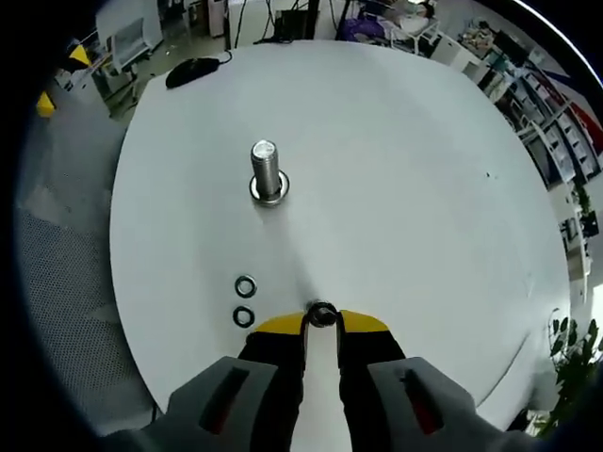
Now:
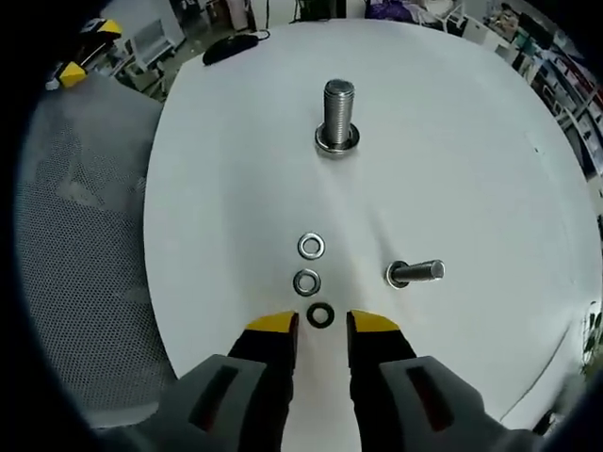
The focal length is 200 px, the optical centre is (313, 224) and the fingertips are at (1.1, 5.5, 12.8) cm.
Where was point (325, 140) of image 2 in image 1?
[257, 191]
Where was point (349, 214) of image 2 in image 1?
[277, 258]
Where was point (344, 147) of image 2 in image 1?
[274, 197]
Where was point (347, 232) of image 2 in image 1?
[275, 274]
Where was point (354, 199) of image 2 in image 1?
[283, 245]
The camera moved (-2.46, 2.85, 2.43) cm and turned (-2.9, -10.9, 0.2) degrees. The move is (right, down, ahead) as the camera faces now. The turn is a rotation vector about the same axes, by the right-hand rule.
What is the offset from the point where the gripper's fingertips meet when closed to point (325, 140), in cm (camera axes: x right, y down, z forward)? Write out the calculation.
Same point in image 1: (257, 191)
Lens distortion: too large to triangulate
Depth by eye ≈ 14.8 cm
Right of the camera ≈ 0.9 cm
Down from the camera ≈ -6.6 cm
From the fingertips = (right, down, depth) - fingertips = (0.9, -6.6, 14.8) - (1.1, 5.5, 12.8) = (-0.2, -12.1, 2.0) cm
Would the fingertips close on that exact spot? no
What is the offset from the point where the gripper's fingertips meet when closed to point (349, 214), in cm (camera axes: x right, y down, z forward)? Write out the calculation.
Same point in image 1: (277, 258)
Lens distortion: small
With the camera's turn undone = (277, 258) rotated by (2.9, 10.9, -0.2) degrees = (316, 247)
Shift in x = 316 - 349 = -33 px
Pixels from centre = 316 - 313 = 3 px
Depth = (focal length * move right - pixels from centre * move ahead) / shift = (200 * (-2.46) - 3 * 2.43) / (-33) = (-492 - 7.29) / (-33) = -499.29 / (-33) = 15.1 cm
Right of the camera = (x - centre x) * depth / focal length = (349 - 313) * 15.1 / 200 = 2.7 cm
Down from the camera = (y - centre y) * depth / focal length = (214 - 224) * 15.1 / 200 = -0.8 cm
From the fingertips = (right, down, depth) - fingertips = (2.7, -0.8, 15.1) - (1.1, 5.5, 12.8) = (1.6, -6.3, 2.3) cm
Would the fingertips close on that exact spot? no
